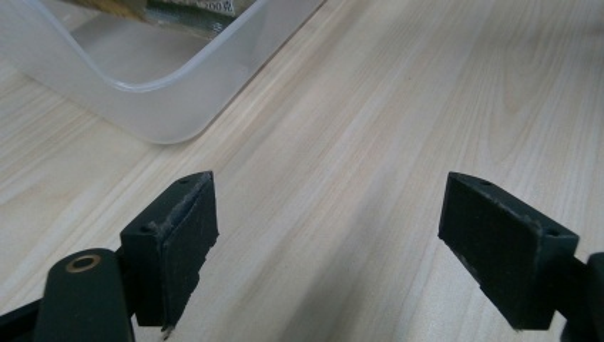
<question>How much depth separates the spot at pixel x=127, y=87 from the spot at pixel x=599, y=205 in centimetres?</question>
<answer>4.8 centimeters</answer>
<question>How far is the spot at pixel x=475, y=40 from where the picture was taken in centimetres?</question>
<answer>22.4 centimeters</answer>
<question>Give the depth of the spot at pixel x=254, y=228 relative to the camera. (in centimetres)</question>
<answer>14.6 centimeters</answer>
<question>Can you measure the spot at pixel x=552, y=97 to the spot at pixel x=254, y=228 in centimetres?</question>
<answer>20.7 centimeters</answer>
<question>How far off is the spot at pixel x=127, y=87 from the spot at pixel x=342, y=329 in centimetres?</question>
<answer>12.7 centimeters</answer>
